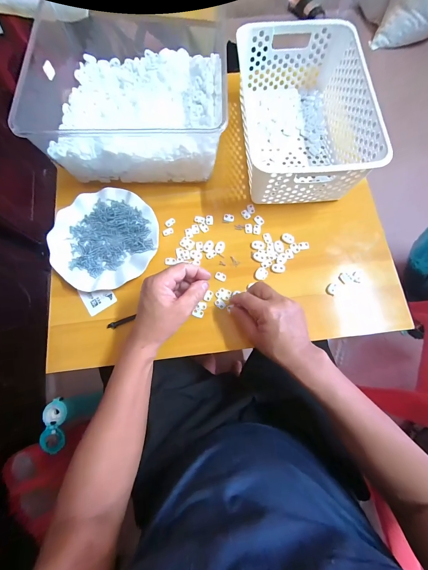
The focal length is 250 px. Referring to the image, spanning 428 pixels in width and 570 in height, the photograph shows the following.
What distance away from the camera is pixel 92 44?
53.3 cm

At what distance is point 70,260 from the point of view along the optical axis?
0.435 m

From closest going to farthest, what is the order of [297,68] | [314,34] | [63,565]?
[63,565] < [314,34] < [297,68]

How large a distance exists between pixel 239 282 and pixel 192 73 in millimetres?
411

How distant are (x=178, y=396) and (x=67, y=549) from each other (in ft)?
0.734

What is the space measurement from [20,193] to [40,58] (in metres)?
0.511

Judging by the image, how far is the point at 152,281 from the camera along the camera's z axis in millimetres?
327

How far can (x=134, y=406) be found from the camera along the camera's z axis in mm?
325

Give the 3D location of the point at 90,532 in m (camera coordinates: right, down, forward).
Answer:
(-0.130, 0.262, 0.266)

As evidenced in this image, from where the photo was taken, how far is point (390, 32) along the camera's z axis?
121.8 cm

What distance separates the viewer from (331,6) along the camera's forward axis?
1.404m

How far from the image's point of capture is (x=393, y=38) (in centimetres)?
122.6

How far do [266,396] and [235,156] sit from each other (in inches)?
18.36

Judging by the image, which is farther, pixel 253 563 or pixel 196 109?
pixel 196 109

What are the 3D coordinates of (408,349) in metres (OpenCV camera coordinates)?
(0.665, 0.222, 0.860)

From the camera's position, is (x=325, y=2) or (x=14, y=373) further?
(x=325, y=2)

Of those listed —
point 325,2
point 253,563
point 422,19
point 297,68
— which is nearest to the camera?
point 253,563

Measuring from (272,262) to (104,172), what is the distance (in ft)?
1.100

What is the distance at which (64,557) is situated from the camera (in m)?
0.241

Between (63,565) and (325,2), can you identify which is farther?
(325,2)

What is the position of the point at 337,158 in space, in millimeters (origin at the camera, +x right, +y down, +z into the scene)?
(238, -245, 487)

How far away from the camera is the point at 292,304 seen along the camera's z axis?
0.344m

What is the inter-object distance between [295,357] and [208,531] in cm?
20.0
